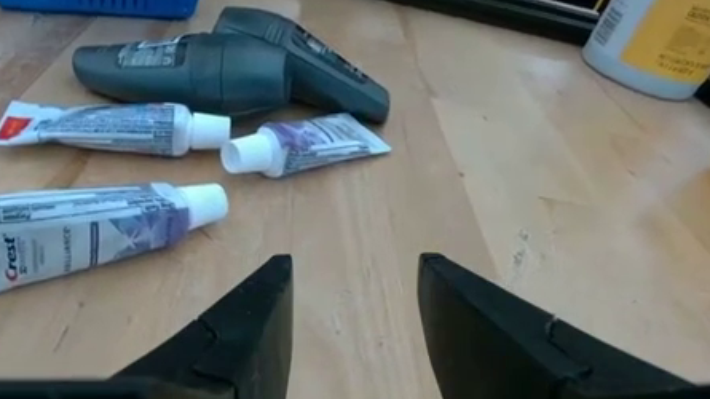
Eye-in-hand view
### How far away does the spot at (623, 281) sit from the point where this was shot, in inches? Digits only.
10.5

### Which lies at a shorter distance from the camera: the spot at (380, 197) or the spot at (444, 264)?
spot at (444, 264)

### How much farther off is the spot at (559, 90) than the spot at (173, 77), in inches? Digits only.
8.4

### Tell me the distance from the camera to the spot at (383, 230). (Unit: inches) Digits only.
9.6

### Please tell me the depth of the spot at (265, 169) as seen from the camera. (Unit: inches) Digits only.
9.5

